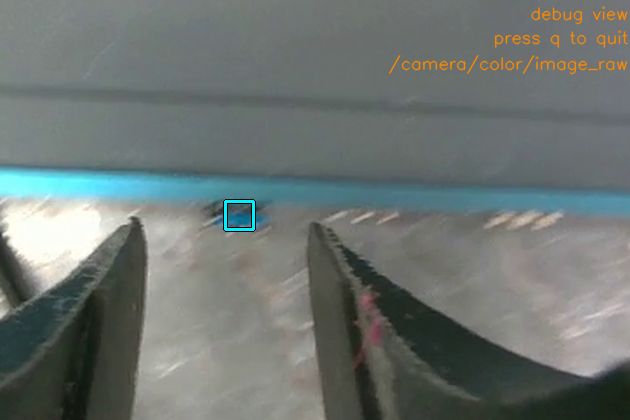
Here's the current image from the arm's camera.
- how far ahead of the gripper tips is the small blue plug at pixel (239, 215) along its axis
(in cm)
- 0.6 cm
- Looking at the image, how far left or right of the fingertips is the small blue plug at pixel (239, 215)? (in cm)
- right by 0.3 cm
